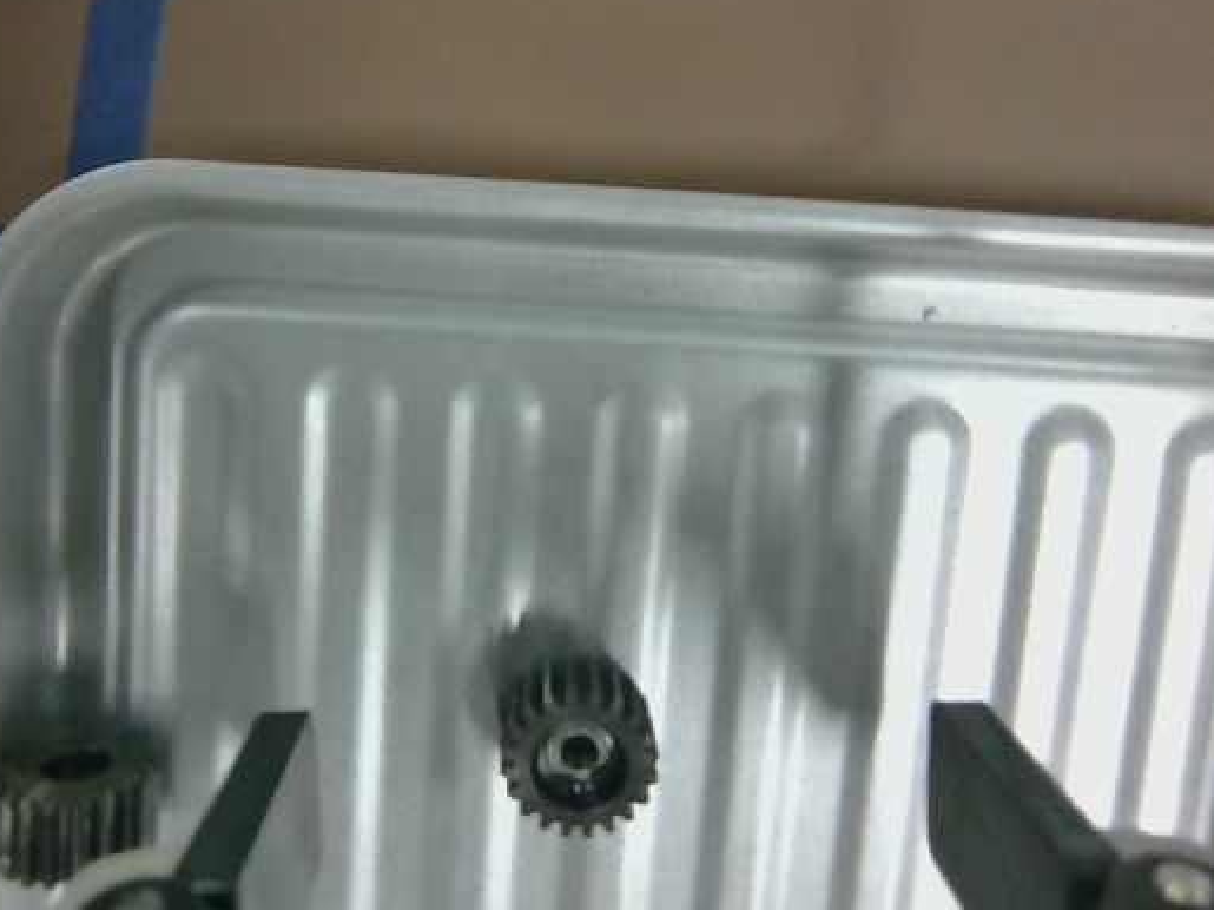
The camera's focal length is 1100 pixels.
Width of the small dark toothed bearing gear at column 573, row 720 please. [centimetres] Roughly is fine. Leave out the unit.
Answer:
2
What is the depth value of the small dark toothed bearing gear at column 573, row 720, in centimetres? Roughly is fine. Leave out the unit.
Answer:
15
